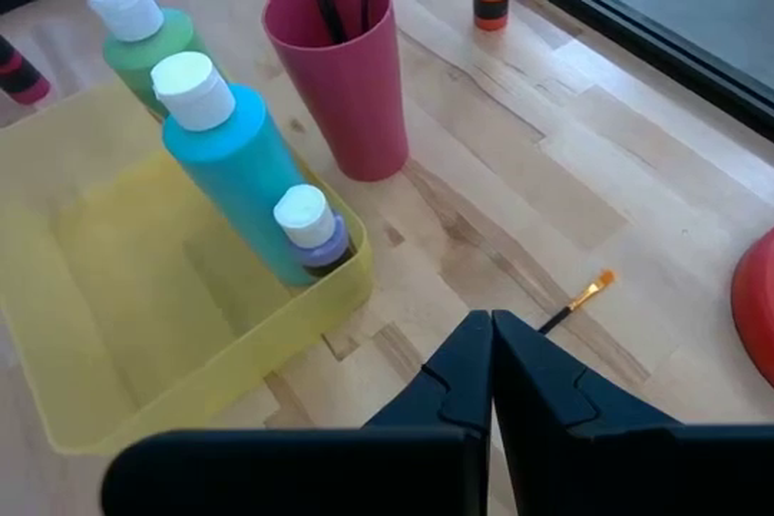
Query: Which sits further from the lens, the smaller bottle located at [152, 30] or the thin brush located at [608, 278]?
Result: thin brush
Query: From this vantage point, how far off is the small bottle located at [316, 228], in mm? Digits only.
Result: 233
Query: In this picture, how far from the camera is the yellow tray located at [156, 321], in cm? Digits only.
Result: 32.1
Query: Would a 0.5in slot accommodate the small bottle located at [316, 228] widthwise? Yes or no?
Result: No
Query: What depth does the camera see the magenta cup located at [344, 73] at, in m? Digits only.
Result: 0.270
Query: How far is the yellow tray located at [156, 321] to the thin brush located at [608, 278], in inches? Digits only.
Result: 12.2
